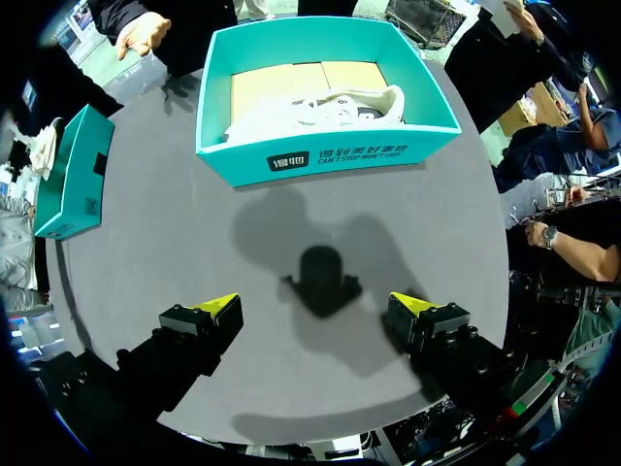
<question>How far away from the viewer does point column 466, row 296 sit?</question>
<answer>13.5 inches</answer>
<question>How far away from the viewer does point column 257, row 285 sit?</question>
<answer>12.6 inches</answer>
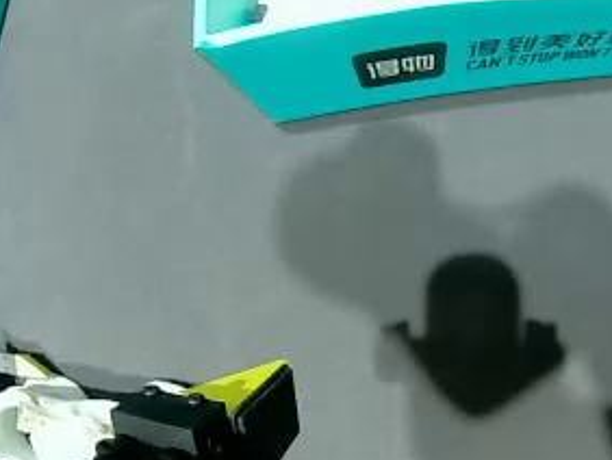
<question>How far away from the viewer does point column 261, row 395 sit?</question>
<answer>4.0 inches</answer>
<question>How far away from the viewer does point column 74, row 165 sit?</question>
<answer>16.4 inches</answer>
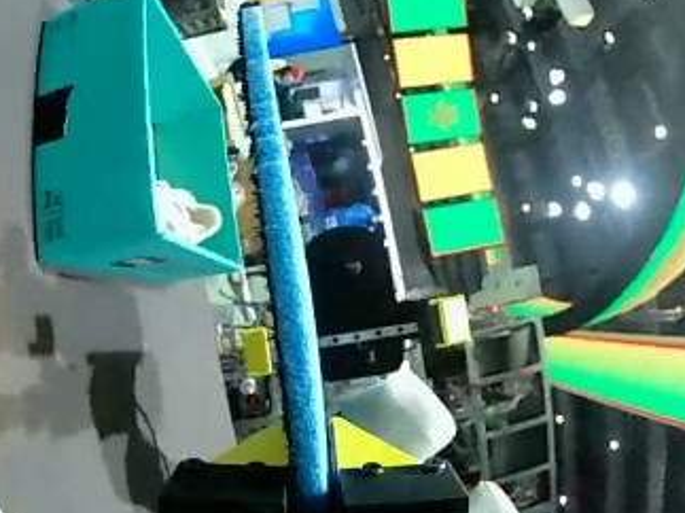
<question>How far away from the viewer does point column 664, row 329 sit?</question>
<answer>175.7 inches</answer>
<question>How far away from the viewer does point column 45, row 287 sit?</question>
<answer>14.7 inches</answer>
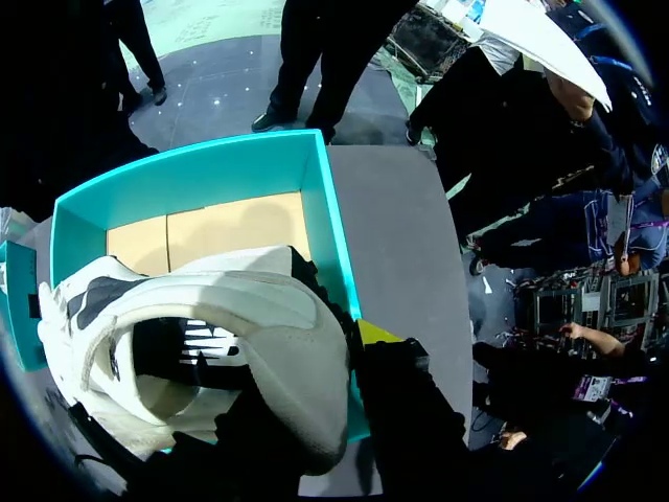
<question>How far away from the viewer does point column 207, row 80 sit?</question>
<answer>44.0 inches</answer>
<question>How far away from the viewer does point column 355, row 156 sit?</question>
<answer>14.2 inches</answer>
